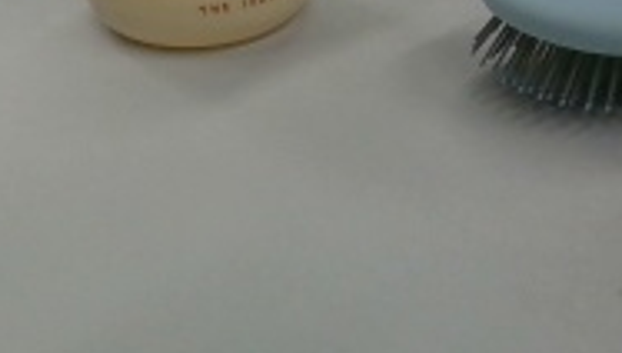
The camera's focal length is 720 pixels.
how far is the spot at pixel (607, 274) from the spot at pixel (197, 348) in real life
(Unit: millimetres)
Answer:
Just about 115 mm.
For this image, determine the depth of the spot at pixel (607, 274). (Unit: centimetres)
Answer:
Looks like 21.1 cm.
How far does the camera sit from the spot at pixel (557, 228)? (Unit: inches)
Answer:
It's roughly 8.9 in from the lens.
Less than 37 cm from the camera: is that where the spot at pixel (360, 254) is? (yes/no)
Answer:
Yes.
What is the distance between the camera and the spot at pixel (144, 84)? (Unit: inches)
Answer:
Somewhere near 11.4 in.
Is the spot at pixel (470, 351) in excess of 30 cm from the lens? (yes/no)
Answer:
No.
